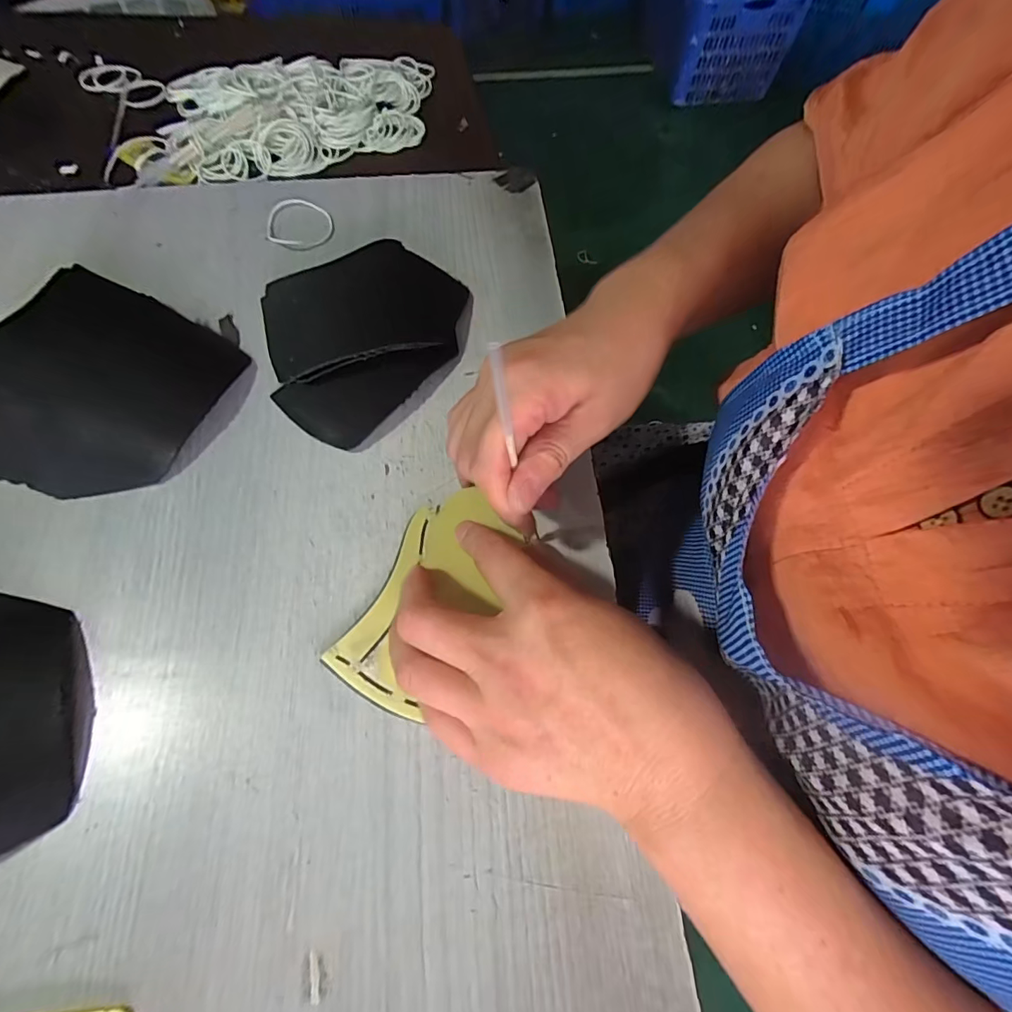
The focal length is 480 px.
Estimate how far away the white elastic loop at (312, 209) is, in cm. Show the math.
Edges: (266, 224), (335, 225)
Real span ≈ 5.4 cm
Apparent span = √((335 - 266)² + (225 - 224)²) = 69 px
Distance = focal length × real span / apparent span = 480 × 5.4 / 69 = 37.6 cm
